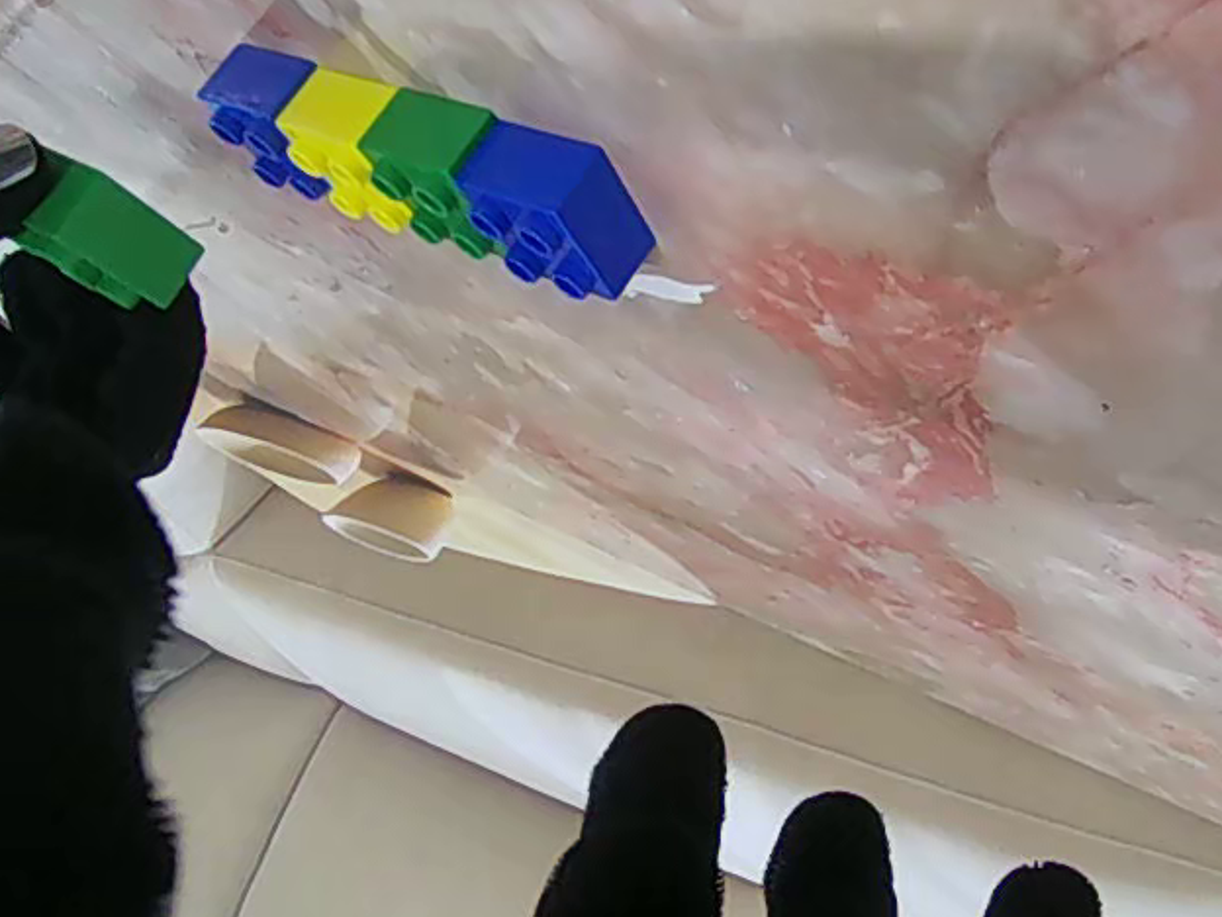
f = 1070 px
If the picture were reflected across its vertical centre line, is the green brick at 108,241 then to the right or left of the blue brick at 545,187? right
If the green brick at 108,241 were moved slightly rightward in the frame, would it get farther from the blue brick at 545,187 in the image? no
